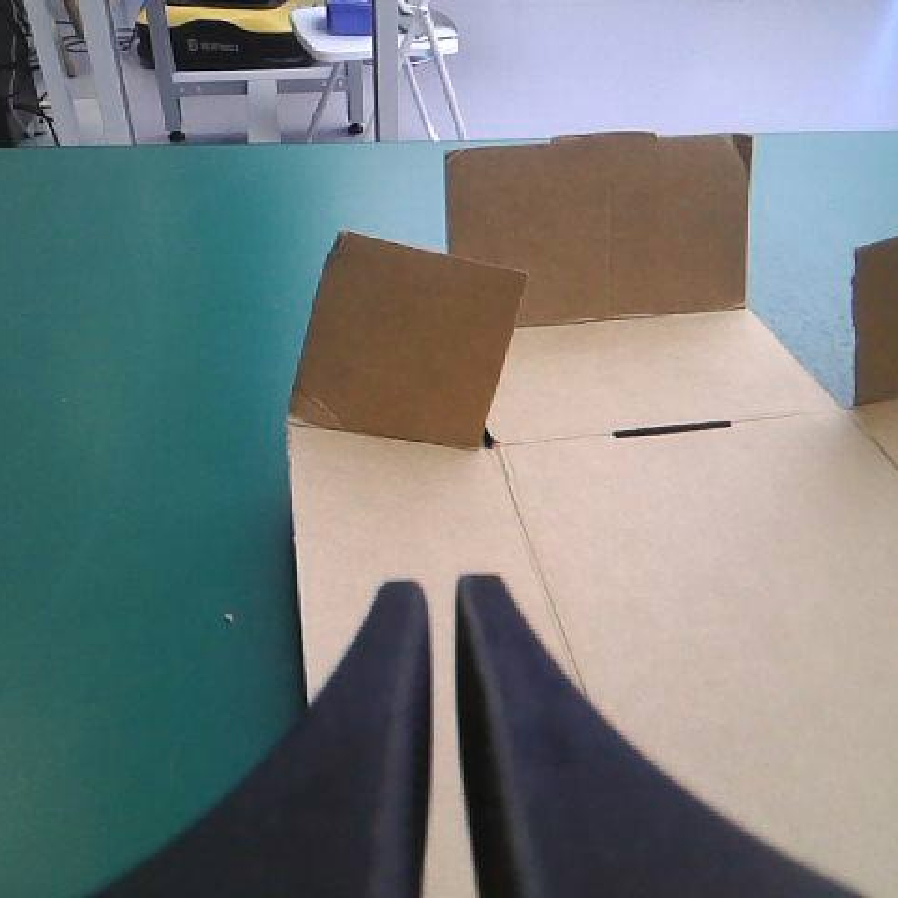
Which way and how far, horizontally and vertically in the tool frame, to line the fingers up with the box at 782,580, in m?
Move 0.142m right and 0.128m down.

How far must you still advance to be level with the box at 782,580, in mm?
223mm from the fingertips.

